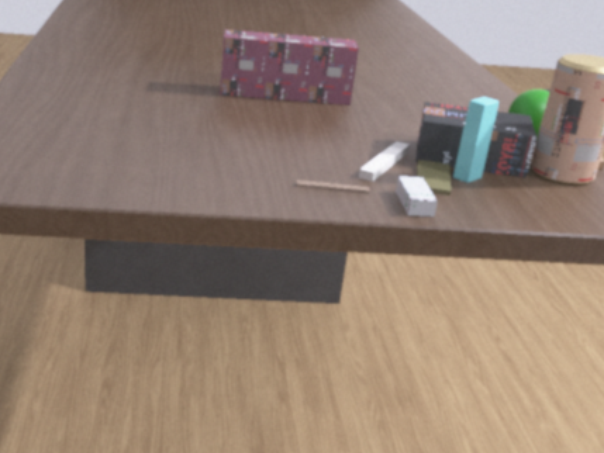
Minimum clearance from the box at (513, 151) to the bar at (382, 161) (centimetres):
0.9
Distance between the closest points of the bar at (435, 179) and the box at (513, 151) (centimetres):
0.5
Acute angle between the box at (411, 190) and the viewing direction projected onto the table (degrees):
9
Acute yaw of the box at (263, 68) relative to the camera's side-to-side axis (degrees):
3
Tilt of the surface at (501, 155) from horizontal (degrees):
90
